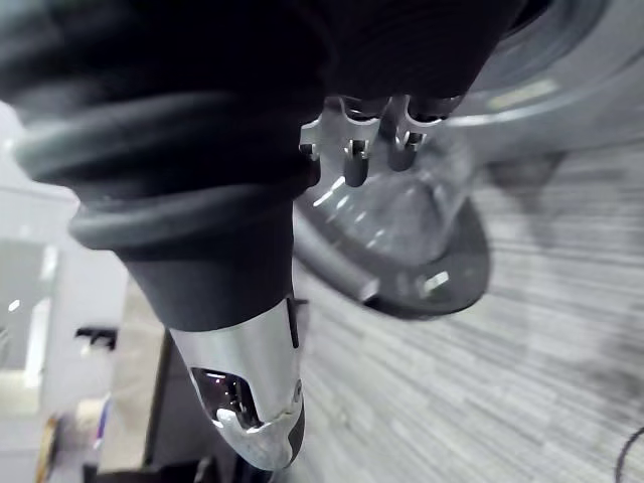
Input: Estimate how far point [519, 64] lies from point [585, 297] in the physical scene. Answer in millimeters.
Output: About 423 millimeters, straight-line.
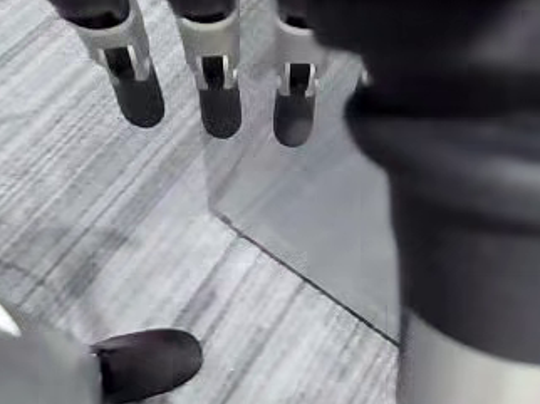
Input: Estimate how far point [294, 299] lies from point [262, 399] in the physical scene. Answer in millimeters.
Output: About 121 millimeters, straight-line.
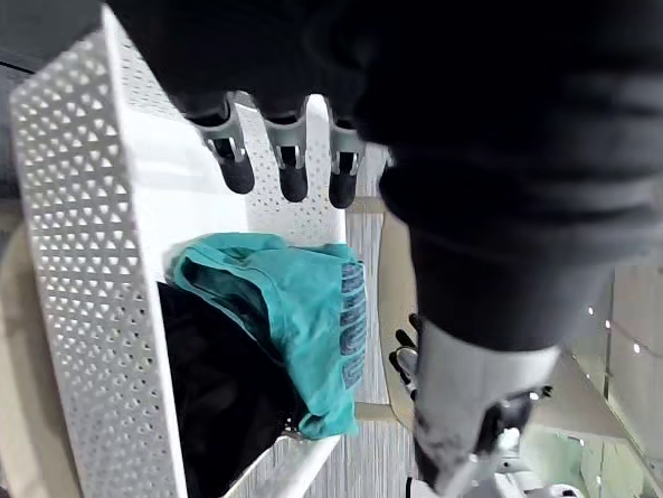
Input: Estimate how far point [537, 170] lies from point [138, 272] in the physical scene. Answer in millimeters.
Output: About 183 millimeters, straight-line.
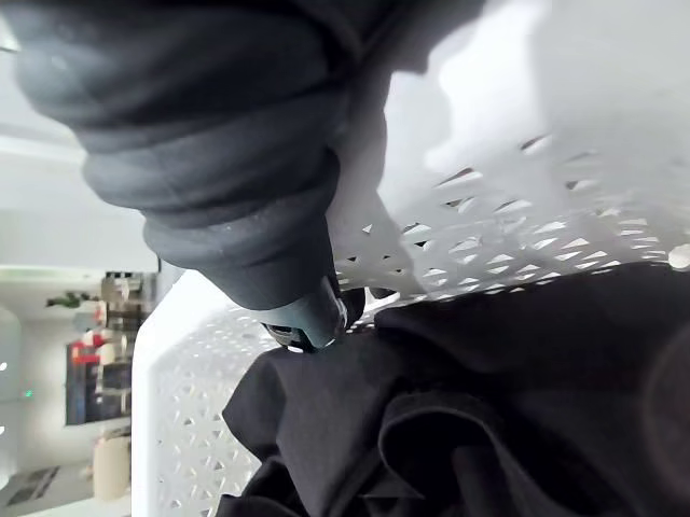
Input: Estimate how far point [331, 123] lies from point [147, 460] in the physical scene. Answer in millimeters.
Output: About 213 millimeters, straight-line.
